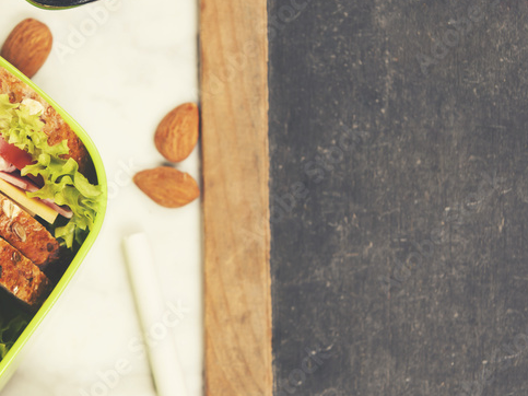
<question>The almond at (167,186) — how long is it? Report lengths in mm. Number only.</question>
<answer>24</answer>
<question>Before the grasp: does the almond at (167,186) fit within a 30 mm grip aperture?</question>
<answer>yes</answer>
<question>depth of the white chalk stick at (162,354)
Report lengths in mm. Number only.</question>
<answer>312</answer>
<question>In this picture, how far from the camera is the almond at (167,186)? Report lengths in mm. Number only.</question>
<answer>313</answer>
